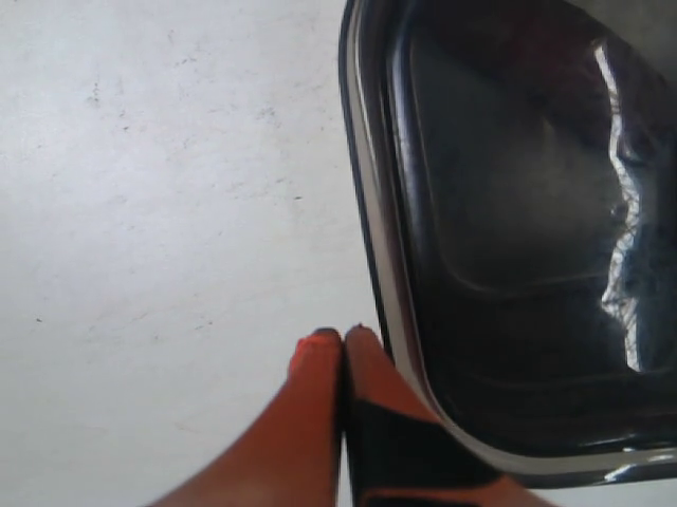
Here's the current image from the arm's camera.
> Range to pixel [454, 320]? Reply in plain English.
Roughly 20.1 cm from the viewpoint.
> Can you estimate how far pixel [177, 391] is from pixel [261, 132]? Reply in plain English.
Around 12.7 cm.
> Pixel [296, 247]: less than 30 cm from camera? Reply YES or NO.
YES
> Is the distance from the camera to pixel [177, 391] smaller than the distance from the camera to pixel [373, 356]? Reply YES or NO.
NO
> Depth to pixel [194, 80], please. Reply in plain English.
Depth: 19.7 cm.
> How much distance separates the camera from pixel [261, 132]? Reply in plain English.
Around 20.2 cm.
